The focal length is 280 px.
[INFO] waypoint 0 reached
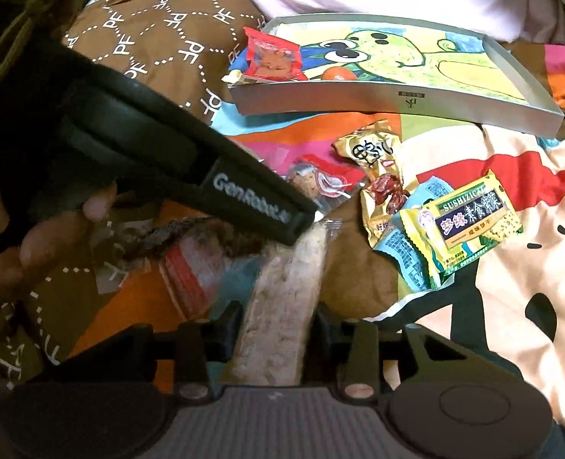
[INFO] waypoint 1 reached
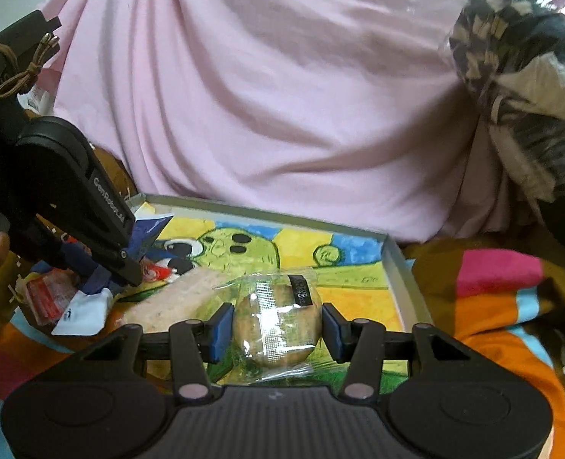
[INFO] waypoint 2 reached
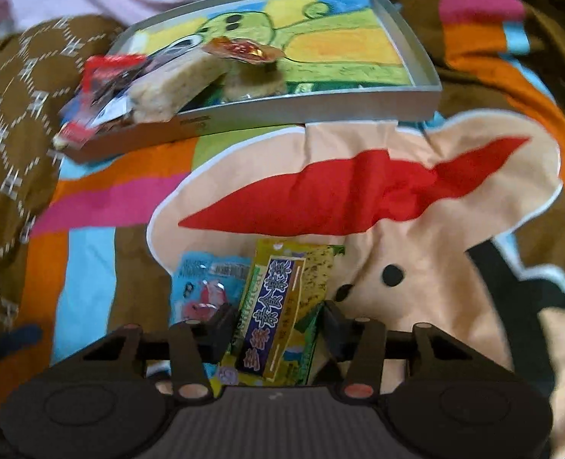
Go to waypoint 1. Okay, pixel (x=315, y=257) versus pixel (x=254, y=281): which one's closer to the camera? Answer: Pixel (x=254, y=281) is nearer the lens.
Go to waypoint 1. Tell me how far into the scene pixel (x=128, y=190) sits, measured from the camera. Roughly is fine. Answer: Roughly 357 mm from the viewpoint.
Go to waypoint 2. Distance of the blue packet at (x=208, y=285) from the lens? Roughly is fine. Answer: The blue packet at (x=208, y=285) sits about 183 mm away.
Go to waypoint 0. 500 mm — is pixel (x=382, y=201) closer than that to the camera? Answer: Yes.
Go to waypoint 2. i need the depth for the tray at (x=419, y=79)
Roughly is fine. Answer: It's about 194 mm away.
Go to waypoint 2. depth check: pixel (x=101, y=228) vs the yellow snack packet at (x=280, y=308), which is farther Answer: Pixel (x=101, y=228), by depth.
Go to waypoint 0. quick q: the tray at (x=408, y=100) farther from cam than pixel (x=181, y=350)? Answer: Yes.
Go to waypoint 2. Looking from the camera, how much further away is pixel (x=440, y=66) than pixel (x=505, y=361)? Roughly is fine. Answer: Pixel (x=440, y=66) is farther by 103 mm.
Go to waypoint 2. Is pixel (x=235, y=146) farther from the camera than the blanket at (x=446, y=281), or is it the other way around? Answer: I'd go with pixel (x=235, y=146).
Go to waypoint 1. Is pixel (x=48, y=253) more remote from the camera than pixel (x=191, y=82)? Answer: No.
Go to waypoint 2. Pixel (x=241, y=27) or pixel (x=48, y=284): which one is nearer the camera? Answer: Pretty sure it's pixel (x=48, y=284).
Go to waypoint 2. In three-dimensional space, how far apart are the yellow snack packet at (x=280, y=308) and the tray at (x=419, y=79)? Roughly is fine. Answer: Around 212 mm, point to point.
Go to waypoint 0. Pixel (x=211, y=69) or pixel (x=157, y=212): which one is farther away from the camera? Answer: Pixel (x=211, y=69) is further.
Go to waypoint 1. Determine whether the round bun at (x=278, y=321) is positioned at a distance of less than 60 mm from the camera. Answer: No.
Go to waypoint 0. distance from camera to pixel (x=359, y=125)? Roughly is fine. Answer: Roughly 233 mm from the viewpoint.
